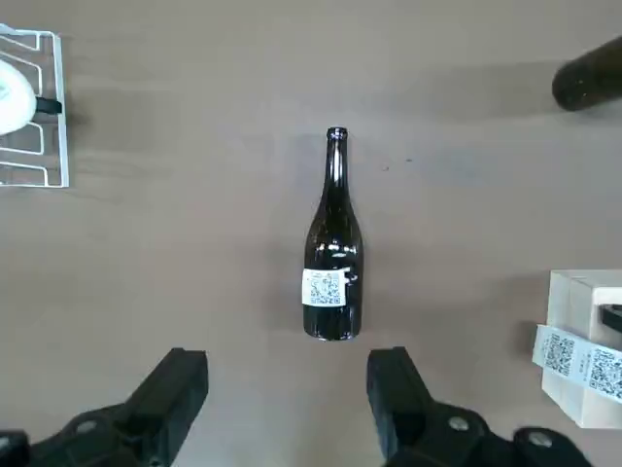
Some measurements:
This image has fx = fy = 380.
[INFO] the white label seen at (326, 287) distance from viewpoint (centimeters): 51.1
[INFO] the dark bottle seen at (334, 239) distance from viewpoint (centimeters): 52.0
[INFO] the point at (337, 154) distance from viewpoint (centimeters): 52.7
